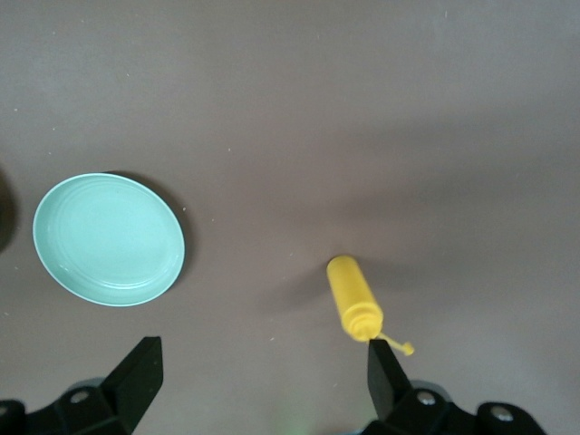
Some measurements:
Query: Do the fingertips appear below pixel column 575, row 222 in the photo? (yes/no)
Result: Yes.
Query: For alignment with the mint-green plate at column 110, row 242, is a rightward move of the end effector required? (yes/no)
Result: No.
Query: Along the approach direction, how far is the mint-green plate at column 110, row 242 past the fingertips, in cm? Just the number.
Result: 33.8
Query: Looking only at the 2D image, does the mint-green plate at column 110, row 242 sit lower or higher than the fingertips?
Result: Higher.
